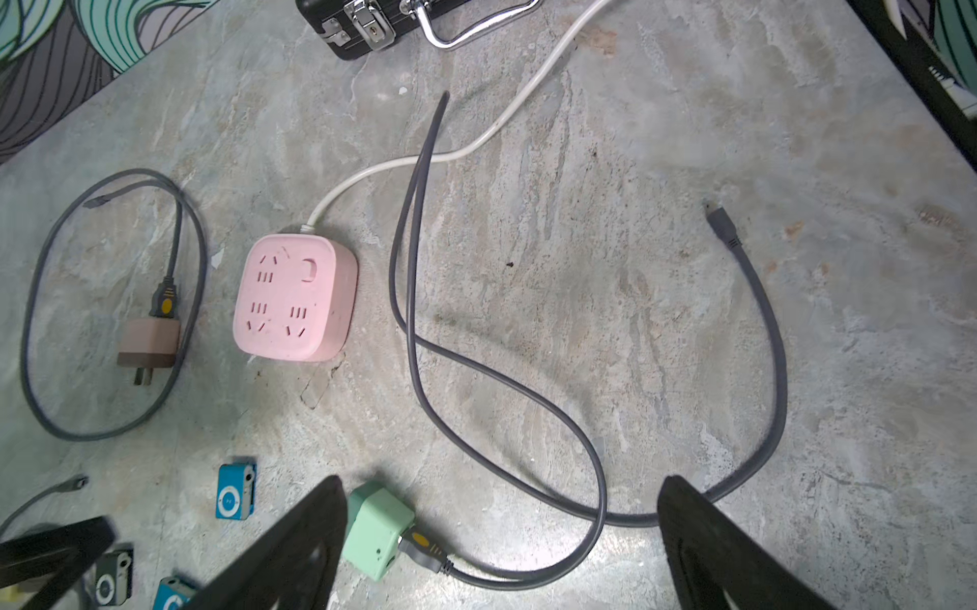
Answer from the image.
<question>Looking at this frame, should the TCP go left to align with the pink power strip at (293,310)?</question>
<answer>Yes</answer>
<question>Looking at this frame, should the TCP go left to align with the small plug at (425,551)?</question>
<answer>Yes</answer>
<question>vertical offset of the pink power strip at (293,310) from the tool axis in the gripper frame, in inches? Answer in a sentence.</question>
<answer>In gripper coordinates, the vertical correction needed to align with the pink power strip at (293,310) is 1.8 inches down.</answer>
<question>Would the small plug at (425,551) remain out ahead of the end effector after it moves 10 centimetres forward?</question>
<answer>No</answer>
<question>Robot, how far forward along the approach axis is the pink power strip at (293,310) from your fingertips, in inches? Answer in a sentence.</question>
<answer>The along-axis distance from the fingertips to the pink power strip at (293,310) works out to 7.4 inches.</answer>
